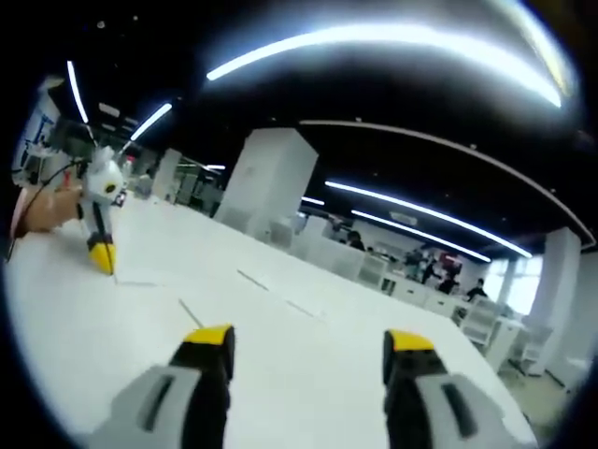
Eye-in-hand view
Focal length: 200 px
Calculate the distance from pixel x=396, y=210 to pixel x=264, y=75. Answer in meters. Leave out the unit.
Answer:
3.65
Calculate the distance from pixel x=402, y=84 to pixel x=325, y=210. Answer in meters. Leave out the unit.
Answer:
3.15
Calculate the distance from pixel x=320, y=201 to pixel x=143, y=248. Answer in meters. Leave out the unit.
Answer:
4.27
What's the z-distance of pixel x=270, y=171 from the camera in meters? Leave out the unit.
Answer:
2.95
